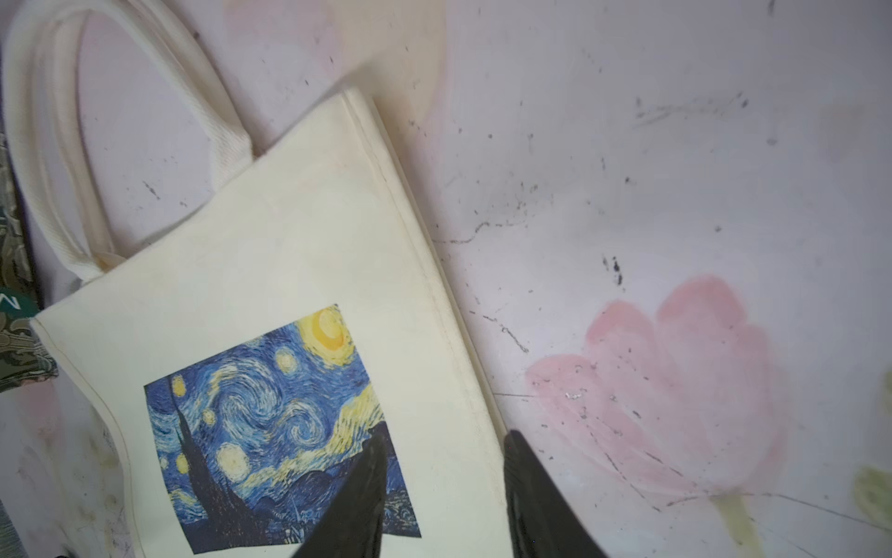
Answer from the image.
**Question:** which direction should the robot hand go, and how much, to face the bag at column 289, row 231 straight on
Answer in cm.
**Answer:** left 9.4cm and up 2.4cm

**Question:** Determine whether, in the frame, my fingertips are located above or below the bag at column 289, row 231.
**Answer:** below

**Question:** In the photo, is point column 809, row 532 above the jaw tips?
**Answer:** no

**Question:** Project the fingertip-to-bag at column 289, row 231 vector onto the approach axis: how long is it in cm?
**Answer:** roughly 11.7cm

